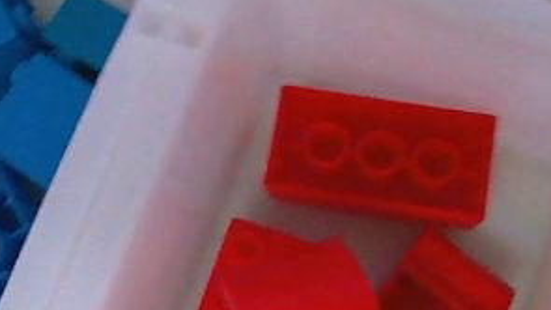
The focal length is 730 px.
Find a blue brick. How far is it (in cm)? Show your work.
Pixel: (27, 129)
Edge pixels: (7, 163), (70, 70)
Apparent span = √((70 − 7)² + (163 − 70)²) = 112 px
Actual span ≈ 3.2 cm
Depth = focal length × actual span ÷ apparent span = 730 × 3.2 ÷ 112 = 20.9 cm
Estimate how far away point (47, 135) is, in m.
0.209
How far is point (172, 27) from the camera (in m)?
0.166
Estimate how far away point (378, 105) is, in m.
0.213
